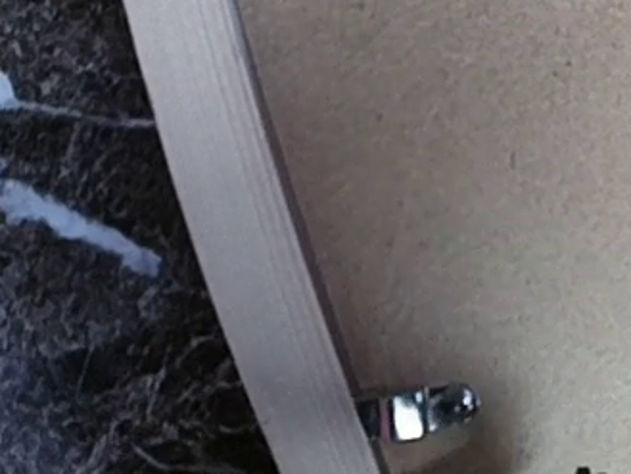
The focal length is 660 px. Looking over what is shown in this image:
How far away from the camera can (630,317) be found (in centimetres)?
11.7

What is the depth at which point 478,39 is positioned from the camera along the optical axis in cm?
10.9

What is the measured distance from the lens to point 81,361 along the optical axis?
11.1cm

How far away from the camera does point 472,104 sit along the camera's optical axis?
0.111 metres

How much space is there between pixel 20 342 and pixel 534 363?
0.306ft

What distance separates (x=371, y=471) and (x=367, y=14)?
8.0 centimetres

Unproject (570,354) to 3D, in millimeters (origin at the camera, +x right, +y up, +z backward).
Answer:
(48, -23, -117)

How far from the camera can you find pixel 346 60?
0.108m

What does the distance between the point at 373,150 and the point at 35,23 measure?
0.063 metres

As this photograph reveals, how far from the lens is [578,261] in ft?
0.378

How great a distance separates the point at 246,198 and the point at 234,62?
0.072 ft

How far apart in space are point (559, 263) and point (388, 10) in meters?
0.055

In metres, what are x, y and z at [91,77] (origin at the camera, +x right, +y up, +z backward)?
(-0.038, 0.026, -0.104)

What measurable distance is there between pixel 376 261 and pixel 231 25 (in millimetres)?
46

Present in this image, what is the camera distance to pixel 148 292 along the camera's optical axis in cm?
11.0

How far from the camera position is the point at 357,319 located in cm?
11.3

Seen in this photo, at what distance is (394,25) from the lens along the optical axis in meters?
0.108

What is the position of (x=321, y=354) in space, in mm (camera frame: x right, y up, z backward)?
(1, -20, -111)
